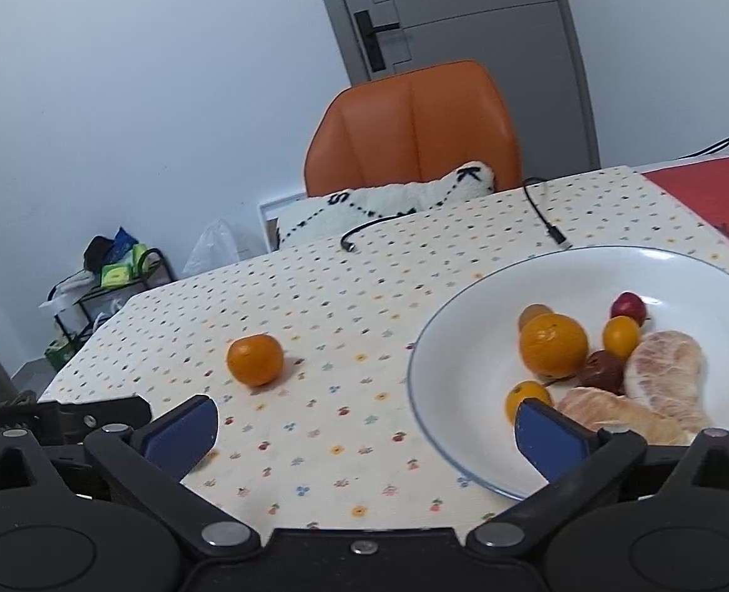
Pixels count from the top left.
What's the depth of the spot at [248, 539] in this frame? 55 mm
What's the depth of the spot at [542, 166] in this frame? 1706 mm
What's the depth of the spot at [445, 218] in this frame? 528 mm
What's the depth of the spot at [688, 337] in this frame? 215 mm
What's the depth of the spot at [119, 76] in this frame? 1571 mm
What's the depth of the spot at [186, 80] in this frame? 1591 mm
